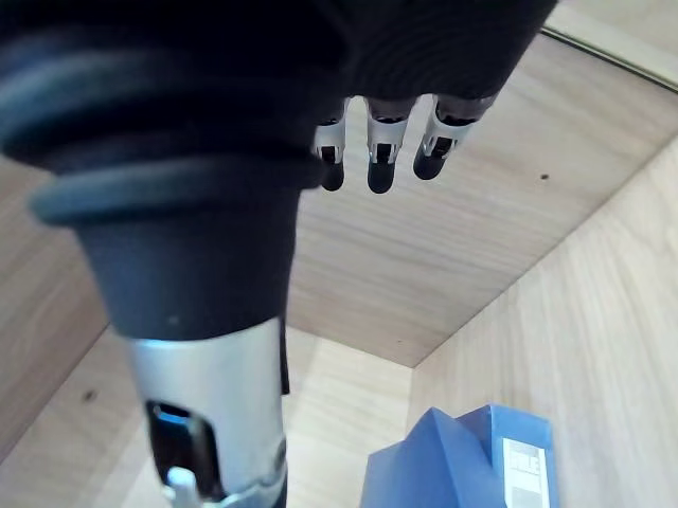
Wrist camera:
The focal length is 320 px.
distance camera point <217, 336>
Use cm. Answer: 6.1 cm
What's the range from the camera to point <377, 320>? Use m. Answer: 0.491 m
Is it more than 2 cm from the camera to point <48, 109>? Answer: yes
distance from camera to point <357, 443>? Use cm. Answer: 45.1 cm
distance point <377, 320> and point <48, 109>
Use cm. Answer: 47.2 cm
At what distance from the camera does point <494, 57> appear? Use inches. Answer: 2.9 in
